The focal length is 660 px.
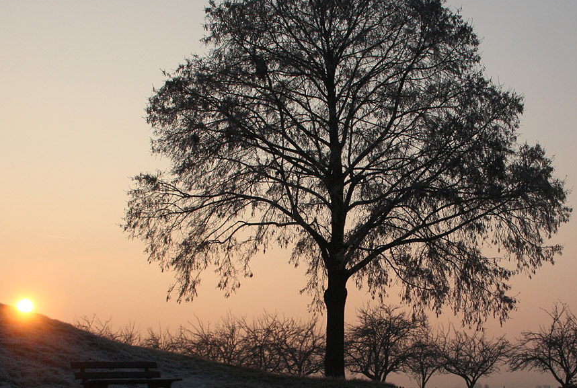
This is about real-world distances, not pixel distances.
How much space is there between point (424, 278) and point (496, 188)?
299 cm

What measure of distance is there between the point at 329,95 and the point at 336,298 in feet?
19.4

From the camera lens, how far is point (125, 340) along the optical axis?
3448cm

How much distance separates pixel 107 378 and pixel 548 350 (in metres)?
27.2

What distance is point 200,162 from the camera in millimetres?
18034

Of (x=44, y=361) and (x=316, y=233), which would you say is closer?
(x=44, y=361)

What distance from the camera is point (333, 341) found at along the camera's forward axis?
18.3 m

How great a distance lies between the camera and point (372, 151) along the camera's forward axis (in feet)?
60.2

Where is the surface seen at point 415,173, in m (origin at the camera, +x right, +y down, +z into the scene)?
(3.40, -0.56, 17.72)

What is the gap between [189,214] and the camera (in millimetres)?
18492

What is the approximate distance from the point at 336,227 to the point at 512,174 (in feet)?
16.1

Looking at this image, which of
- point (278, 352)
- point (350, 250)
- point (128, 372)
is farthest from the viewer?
point (278, 352)

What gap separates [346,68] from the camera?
1943cm

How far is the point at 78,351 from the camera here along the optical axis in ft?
53.7

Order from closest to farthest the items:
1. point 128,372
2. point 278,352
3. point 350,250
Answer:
point 128,372, point 350,250, point 278,352

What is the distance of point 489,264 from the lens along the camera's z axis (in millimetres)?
17667

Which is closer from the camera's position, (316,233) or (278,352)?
(316,233)

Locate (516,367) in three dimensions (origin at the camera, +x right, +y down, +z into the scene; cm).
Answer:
(1214, 925, 3571)

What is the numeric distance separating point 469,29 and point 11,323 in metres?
15.0

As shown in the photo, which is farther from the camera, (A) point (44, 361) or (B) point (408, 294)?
(B) point (408, 294)

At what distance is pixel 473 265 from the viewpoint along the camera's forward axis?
17.7m

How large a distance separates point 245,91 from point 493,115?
22.5ft

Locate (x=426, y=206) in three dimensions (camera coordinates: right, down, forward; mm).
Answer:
(3624, 333, 17504)
